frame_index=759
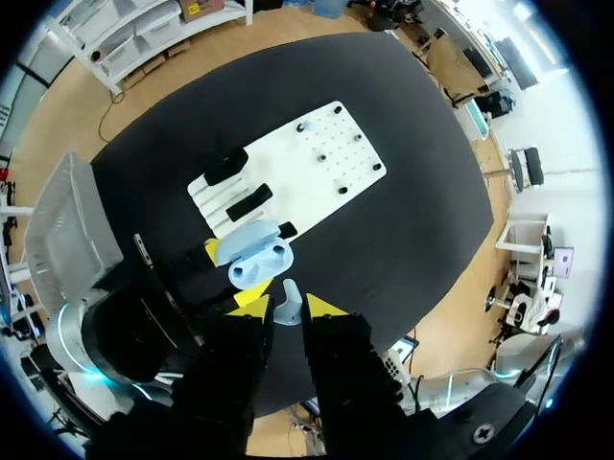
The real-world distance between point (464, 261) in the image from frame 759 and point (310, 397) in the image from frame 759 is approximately 50.2 centimeters.
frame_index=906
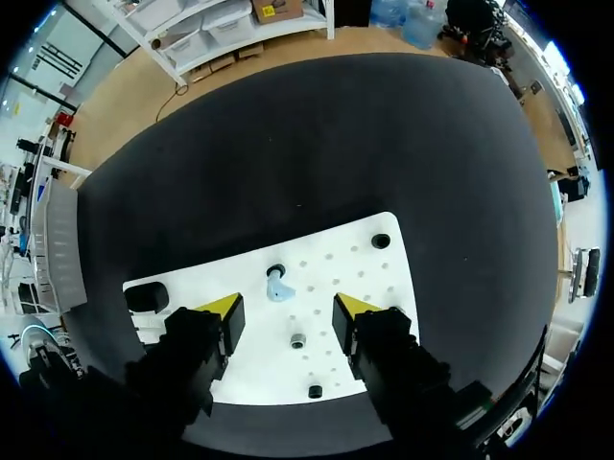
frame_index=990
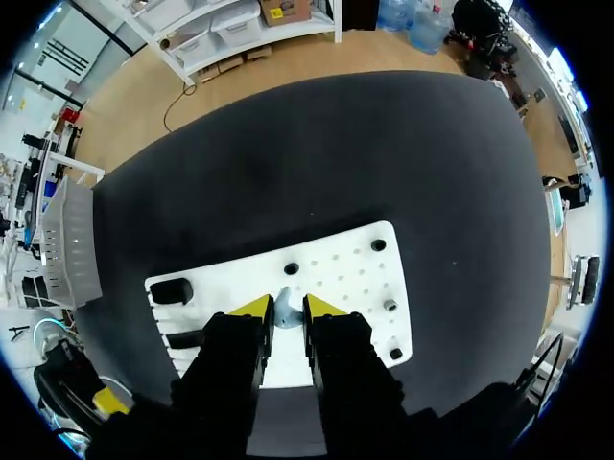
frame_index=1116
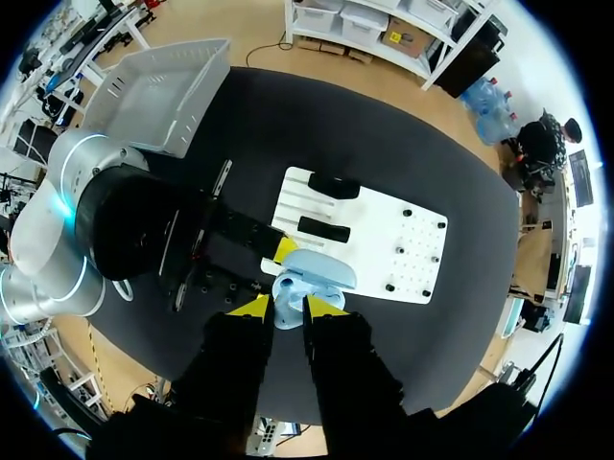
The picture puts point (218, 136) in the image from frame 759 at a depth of 28.8 centimeters.
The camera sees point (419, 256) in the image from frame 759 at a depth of 35.2 centimeters.
